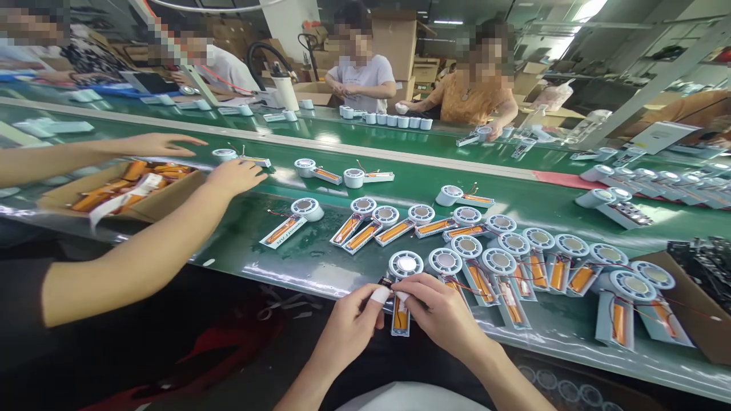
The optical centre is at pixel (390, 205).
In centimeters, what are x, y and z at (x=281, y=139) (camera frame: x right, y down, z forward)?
(-47.0, -38.0, 78.3)

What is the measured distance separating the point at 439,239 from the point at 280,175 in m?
1.641

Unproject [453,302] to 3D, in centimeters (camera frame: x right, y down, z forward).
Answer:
(7.6, 15.4, 21.6)

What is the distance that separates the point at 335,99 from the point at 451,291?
178.2 cm

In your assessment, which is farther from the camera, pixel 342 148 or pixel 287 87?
pixel 287 87

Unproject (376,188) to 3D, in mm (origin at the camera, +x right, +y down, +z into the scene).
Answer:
(-44, -74, 582)

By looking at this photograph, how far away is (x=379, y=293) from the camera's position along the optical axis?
9.91 inches

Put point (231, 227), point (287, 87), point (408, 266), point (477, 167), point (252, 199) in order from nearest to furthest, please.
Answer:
1. point (408, 266)
2. point (231, 227)
3. point (252, 199)
4. point (477, 167)
5. point (287, 87)

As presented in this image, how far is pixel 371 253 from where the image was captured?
15.09 inches

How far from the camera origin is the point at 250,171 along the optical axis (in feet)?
1.560

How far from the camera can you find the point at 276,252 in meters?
0.373

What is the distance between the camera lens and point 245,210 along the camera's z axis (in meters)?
0.470

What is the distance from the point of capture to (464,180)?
0.618m

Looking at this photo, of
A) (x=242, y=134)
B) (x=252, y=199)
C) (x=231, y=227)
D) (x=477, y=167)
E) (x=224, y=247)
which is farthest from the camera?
(x=242, y=134)

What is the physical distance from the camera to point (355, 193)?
57.3cm

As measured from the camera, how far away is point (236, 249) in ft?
1.257

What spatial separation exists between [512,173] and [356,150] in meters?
0.595

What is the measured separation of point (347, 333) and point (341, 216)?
303 mm

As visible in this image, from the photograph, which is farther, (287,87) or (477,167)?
(287,87)

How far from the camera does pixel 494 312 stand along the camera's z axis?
12.33 inches

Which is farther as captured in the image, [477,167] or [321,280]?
[477,167]

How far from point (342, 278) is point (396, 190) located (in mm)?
352

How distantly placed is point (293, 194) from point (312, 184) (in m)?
0.103
